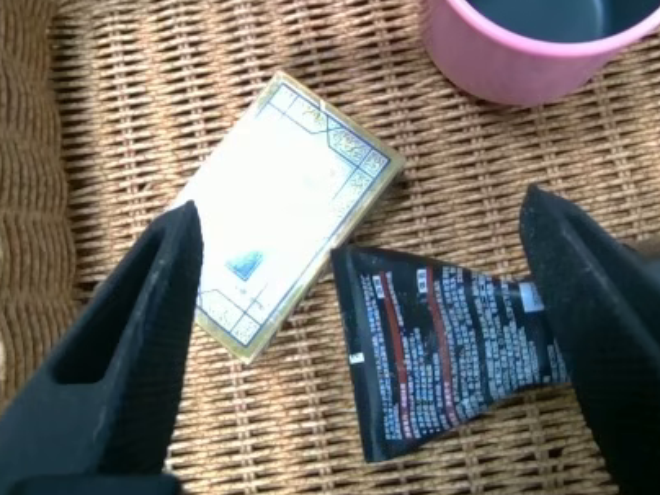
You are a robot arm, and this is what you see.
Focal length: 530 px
Prompt: Identify the one closer to the camera: point (85, 461) or point (26, 319).
Response: point (85, 461)

Prompt: Compared with the black squeeze tube seen at (450, 353), is point (124, 245) closer to the camera? Write 1 for yes and 0 for no.
Response: 0

Prompt: What's the depth of point (497, 438) in this frame (centimetres)? Just the number.
Response: 20.6

Prompt: Compute the depth of point (278, 281) in camera coordinates. (in centimetres) Just the number.
Response: 19.7

